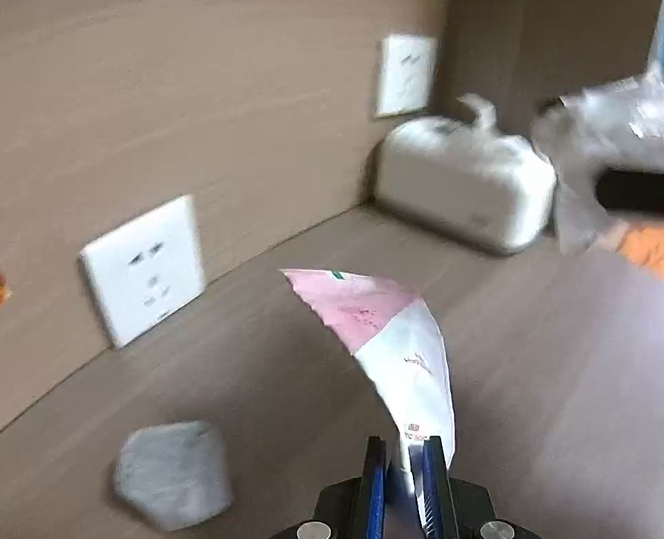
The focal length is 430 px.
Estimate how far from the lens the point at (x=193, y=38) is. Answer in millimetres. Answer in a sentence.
The point at (x=193, y=38) appears at a camera distance of 244 millimetres.
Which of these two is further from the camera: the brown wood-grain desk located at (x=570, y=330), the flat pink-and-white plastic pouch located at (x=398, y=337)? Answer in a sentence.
Of the two, the brown wood-grain desk located at (x=570, y=330) and the flat pink-and-white plastic pouch located at (x=398, y=337), the farther is the brown wood-grain desk.
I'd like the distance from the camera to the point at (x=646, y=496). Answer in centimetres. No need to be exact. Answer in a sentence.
Along the camera's viewing axis, the point at (x=646, y=496) is 18 centimetres out.
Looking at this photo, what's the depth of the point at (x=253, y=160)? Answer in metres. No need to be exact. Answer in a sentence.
Along the camera's viewing axis, the point at (x=253, y=160) is 0.33 metres out.
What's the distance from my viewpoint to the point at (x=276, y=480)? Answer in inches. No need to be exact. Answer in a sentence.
The z-distance from the camera to the point at (x=276, y=480) is 8 inches.
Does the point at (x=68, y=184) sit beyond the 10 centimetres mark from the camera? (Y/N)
Y
